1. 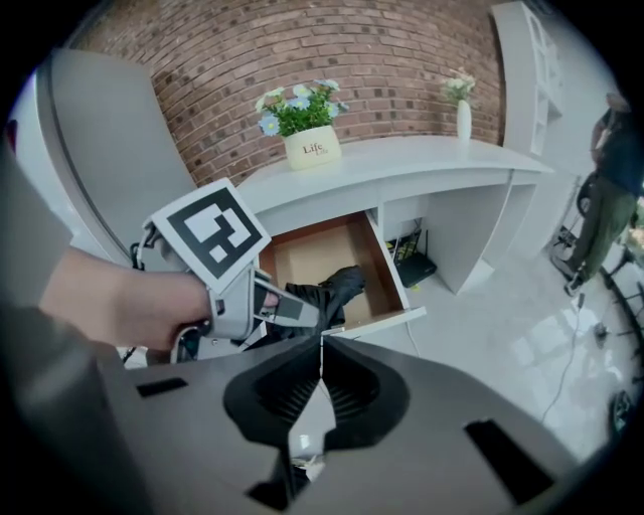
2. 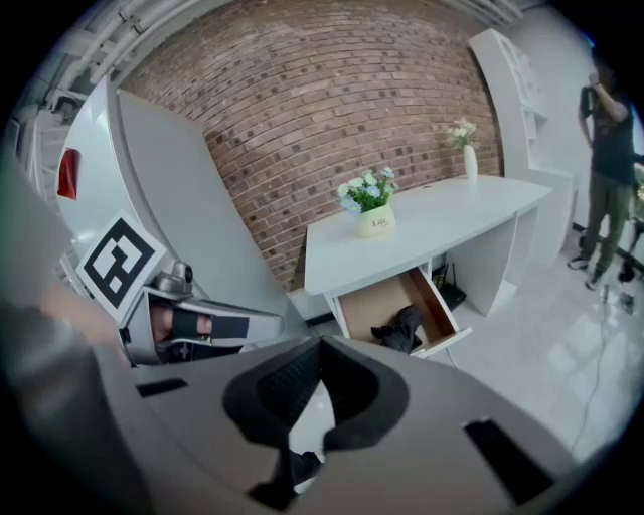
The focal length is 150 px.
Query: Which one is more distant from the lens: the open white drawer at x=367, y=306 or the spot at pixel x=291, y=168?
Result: Looks like the spot at pixel x=291, y=168.
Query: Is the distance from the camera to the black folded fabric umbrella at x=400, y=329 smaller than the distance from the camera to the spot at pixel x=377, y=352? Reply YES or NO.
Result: NO
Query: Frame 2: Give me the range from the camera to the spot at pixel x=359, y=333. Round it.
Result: Maybe 18 inches.
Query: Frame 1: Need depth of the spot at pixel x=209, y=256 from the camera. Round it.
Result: Somewhere near 3 inches.
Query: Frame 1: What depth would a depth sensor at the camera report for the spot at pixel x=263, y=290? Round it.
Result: 5 inches from the camera.
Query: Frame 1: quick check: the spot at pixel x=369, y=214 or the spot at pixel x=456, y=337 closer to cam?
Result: The spot at pixel x=369, y=214 is closest.
